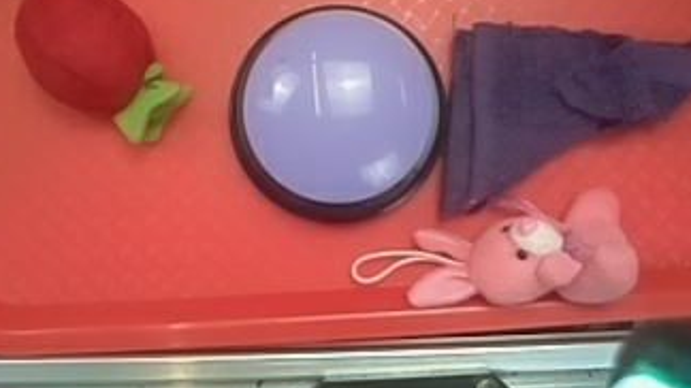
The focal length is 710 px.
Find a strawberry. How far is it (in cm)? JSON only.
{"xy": [82, 47], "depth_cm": 25.6}
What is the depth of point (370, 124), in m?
0.264
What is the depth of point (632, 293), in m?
0.284
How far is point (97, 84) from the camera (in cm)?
26.2
